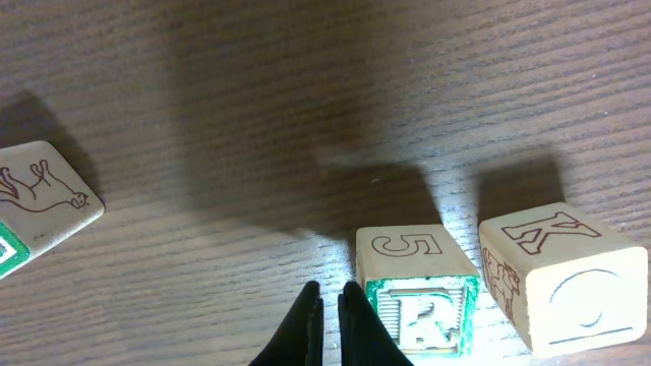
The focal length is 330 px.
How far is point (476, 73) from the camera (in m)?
0.10
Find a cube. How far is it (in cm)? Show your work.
Location: (417, 270)
Endpoints: (365, 292), (477, 289)
Span in pixels = √((477 - 365)² + (292 - 289)²) = 112 px
Physical span ≈ 3.0 cm
Depth = focal length × physical span / span in pixels = 330 × 3.0 / 112 = 8.8 cm
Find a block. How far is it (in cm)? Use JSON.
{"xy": [566, 268], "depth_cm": 8.3}
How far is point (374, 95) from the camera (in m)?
0.10
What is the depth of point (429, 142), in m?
0.10
